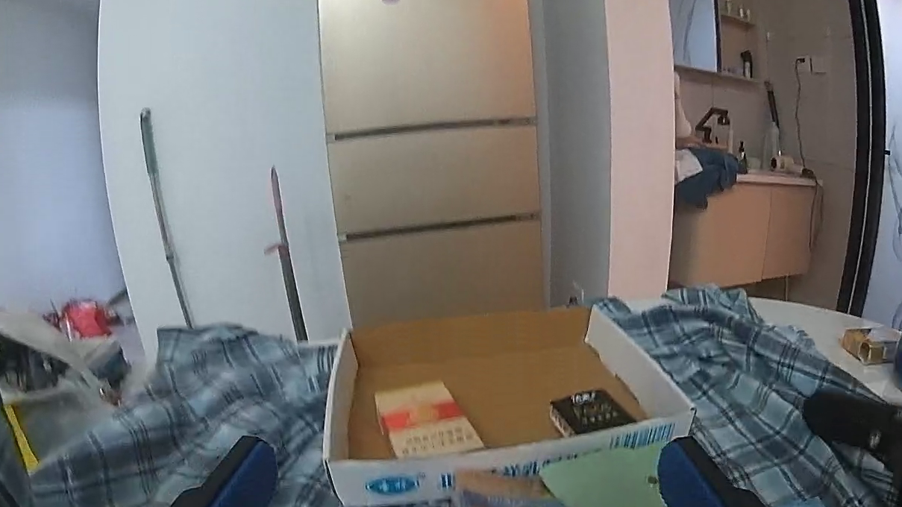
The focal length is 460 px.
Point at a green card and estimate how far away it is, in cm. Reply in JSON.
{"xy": [606, 496], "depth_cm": 23.0}
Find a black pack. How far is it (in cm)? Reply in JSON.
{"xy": [588, 411], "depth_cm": 31.3}
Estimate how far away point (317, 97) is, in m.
1.39
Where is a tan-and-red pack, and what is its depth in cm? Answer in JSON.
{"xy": [425, 418], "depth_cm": 31.2}
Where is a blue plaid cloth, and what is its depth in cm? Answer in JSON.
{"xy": [155, 444], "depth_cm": 26.9}
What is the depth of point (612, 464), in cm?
25.3
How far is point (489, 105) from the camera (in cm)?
104.6
